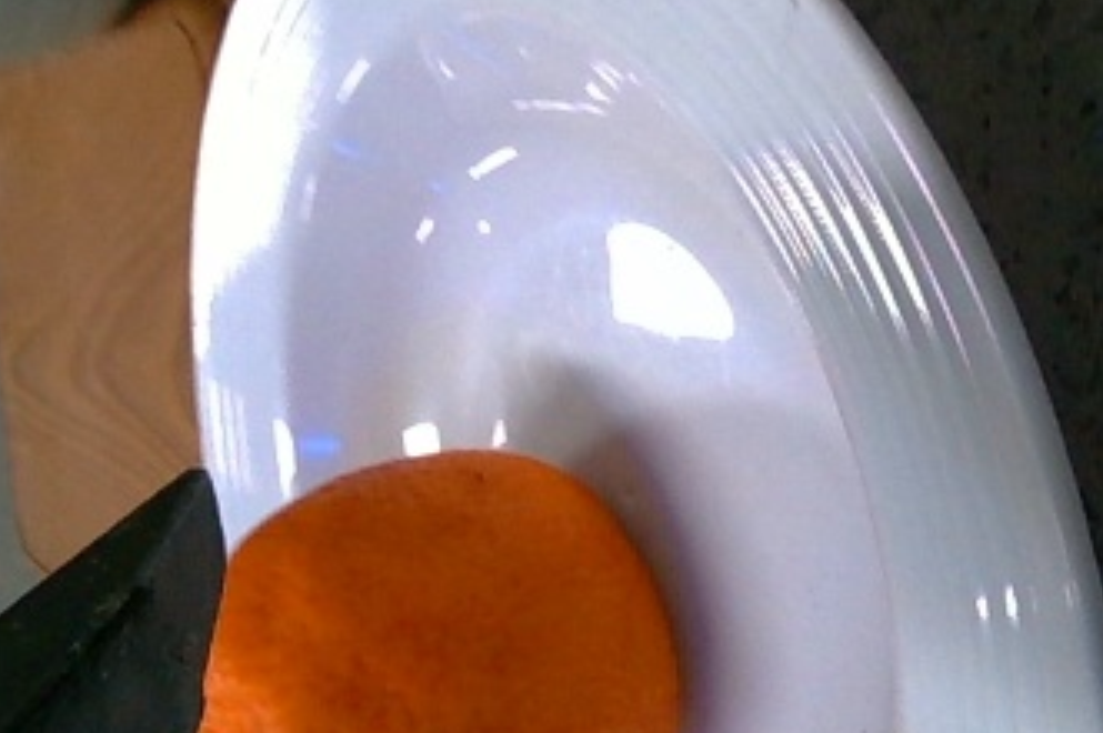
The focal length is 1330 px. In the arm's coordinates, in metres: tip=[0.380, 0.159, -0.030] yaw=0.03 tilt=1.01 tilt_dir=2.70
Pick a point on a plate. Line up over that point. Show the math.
Plate: at (961, 498)
Going straight down, the gripper lands at: (983, 444)
Error right in the picture: about -0.003 m
Error up in the picture: about -0.006 m
Picture right, in the arm's axes = (cos(yaw), sin(yaw)) = (cos(0.03), sin(0.03)) = (1.000, 0.030)
Picture up, in the arm's axes = (-sin(yaw), cos(yaw)) = (-0.030, 1.000)
Move = error right * picture right + error up * picture up = -0.003 * (1.000, 0.030) + (-0.006) * (-0.030, 1.000) = (-0.003, -0.006) m
Goal = tip + move = (0.380, 0.159) + (-0.003, -0.006) = (0.377, 0.153) m
Length of the move = sqrt((-0.003)^2 + (-0.006)^2) = 0.007 m
Lined up already (within 0.02 m)? 0.007 < 0.02, so yes
